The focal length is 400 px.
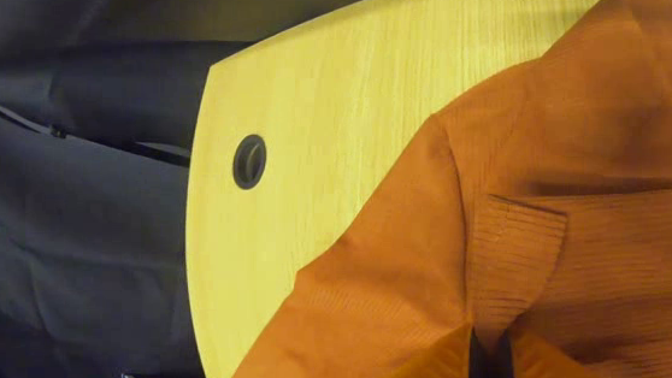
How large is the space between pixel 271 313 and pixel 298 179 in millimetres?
133

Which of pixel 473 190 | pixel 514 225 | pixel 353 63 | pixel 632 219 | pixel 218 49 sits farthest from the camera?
pixel 218 49

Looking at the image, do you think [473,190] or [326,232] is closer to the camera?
[473,190]

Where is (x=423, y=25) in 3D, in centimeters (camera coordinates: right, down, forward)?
(5.6, -13.4, 25.5)

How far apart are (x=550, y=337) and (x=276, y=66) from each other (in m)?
0.345

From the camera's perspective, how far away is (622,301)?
130mm

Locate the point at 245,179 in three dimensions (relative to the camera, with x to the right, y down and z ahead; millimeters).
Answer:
(-89, -8, 370)

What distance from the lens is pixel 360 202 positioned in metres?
0.267

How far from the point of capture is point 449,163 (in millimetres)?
208

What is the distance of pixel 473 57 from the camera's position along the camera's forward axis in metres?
0.222

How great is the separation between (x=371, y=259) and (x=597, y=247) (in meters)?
0.136

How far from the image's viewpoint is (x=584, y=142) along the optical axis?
0.159 meters

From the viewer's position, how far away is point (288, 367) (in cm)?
29.1

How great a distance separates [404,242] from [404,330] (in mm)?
60

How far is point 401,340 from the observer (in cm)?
21.7

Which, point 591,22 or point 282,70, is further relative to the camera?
point 282,70

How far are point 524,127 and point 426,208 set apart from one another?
0.076 meters

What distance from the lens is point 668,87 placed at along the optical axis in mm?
129

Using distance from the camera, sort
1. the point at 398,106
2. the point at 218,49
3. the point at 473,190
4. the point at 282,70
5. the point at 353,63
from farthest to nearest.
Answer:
the point at 218,49 → the point at 282,70 → the point at 353,63 → the point at 398,106 → the point at 473,190

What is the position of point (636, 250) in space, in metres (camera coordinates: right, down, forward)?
(0.127, 0.035, 0.130)

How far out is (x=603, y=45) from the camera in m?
0.147

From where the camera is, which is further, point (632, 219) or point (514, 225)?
point (514, 225)

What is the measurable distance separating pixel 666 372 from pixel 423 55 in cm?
26.2
